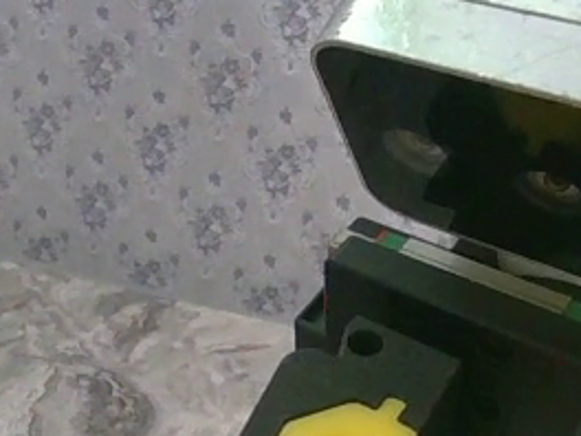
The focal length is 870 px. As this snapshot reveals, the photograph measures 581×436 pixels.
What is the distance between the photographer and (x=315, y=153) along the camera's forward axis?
0.733 meters

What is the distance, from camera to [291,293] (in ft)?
2.542

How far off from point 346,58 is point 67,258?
0.764 m

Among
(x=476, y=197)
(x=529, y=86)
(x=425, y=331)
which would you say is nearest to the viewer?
(x=529, y=86)

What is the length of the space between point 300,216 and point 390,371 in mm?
610

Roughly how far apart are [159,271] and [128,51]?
0.665 ft

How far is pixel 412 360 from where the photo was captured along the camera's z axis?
143mm

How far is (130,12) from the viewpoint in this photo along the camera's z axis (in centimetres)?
74.4

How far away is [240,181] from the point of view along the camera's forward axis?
2.492 feet

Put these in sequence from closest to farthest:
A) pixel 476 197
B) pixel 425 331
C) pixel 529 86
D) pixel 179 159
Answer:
1. pixel 529 86
2. pixel 476 197
3. pixel 425 331
4. pixel 179 159

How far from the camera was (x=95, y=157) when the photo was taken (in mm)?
795

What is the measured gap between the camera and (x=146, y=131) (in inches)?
30.37

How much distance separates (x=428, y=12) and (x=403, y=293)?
5.8 cm

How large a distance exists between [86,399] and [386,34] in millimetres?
485

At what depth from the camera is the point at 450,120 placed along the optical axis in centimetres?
10.6

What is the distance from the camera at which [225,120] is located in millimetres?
748

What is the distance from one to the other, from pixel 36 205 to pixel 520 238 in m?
0.758

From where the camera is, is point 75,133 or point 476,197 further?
point 75,133

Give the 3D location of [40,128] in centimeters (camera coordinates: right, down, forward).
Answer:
(-23.4, -8.3, 80.1)

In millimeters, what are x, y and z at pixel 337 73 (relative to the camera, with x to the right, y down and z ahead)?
(6, -18, 110)

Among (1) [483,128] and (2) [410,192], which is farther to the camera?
(2) [410,192]

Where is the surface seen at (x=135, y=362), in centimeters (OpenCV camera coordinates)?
(-10.9, 10.1, 59.7)
